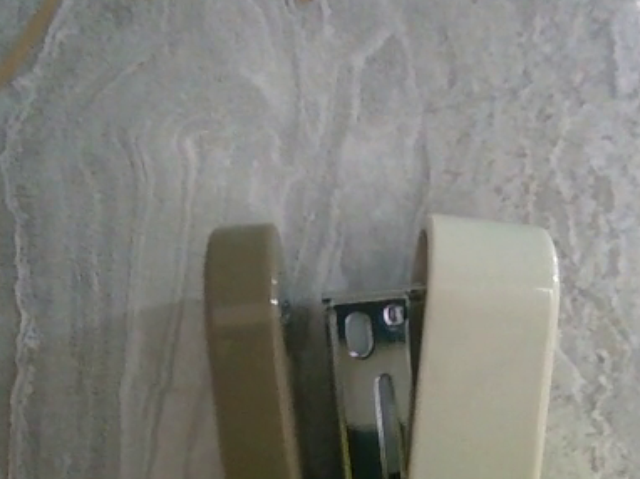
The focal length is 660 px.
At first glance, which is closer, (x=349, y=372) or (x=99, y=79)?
(x=349, y=372)

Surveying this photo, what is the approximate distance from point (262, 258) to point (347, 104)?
33mm

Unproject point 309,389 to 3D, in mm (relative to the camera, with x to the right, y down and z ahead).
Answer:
(-2, 22, 96)

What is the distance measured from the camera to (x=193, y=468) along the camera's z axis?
9.8 cm

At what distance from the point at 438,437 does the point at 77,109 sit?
0.069 meters

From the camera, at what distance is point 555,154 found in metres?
0.097

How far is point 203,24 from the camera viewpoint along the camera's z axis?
0.327ft

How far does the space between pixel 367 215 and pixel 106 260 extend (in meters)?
0.039

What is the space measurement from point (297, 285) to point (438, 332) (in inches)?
1.17

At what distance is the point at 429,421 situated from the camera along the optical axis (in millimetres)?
73

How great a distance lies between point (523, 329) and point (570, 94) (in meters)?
0.042

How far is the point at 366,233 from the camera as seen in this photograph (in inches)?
3.85

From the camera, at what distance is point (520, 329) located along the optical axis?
7.3 centimetres

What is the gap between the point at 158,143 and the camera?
0.099 meters

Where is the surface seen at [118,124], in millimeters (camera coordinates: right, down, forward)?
(-29, -16, 100)

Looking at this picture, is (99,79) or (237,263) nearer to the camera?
(237,263)

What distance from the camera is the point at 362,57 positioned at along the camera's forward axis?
0.099 metres

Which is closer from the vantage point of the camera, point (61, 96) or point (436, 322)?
point (436, 322)

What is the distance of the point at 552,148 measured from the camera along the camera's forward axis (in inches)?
3.83

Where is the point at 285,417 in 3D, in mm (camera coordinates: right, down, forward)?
(-4, 20, 72)

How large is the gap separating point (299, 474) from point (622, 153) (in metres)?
0.067
